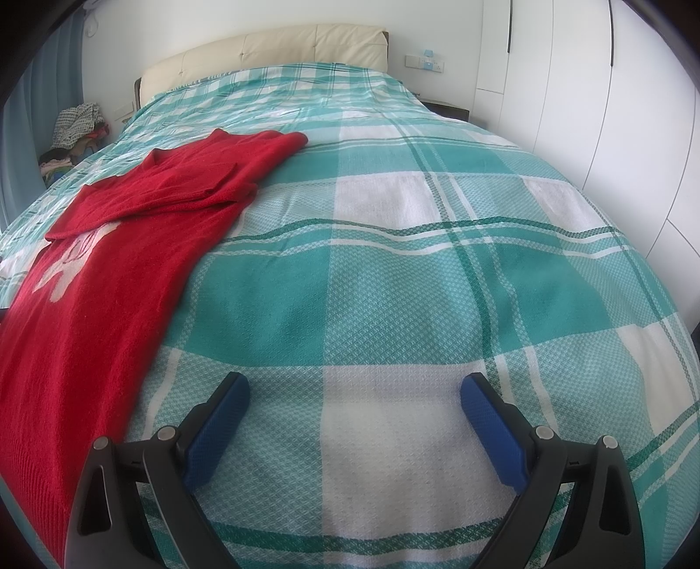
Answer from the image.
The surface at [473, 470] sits 72mm from the camera.
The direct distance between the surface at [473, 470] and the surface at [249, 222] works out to 198mm.
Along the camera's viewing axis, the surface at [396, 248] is 153mm out.
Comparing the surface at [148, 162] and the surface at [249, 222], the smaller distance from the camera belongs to the surface at [249, 222].
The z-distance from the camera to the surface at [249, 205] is 196mm.
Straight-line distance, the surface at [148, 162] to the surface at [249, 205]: 301mm.
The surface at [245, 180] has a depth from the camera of 198mm.
